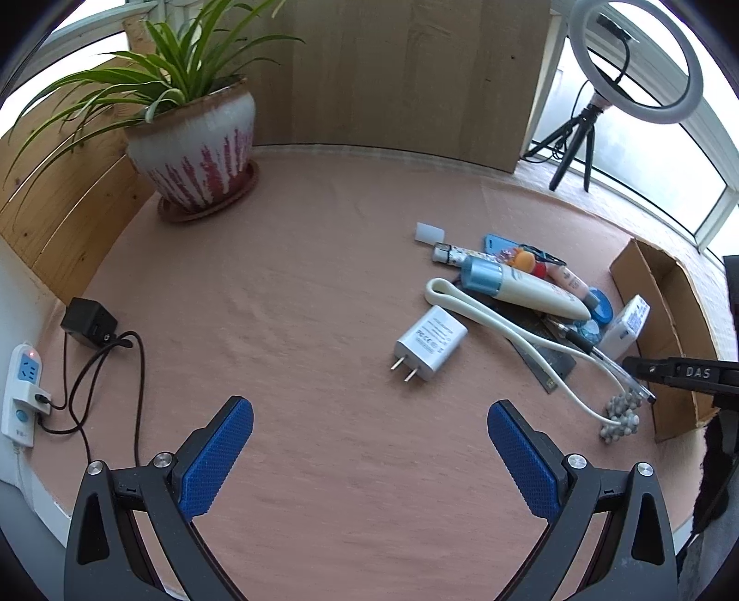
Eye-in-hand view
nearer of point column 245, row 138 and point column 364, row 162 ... Point column 245, row 138.
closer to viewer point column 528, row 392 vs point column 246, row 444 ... Point column 246, row 444.
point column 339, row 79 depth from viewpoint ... 31.8 centimetres.
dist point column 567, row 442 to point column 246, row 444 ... 25.7 centimetres.
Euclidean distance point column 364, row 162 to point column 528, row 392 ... 35.7 centimetres.
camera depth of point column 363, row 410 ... 19.4 centimetres.
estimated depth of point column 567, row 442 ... 18.1 centimetres.
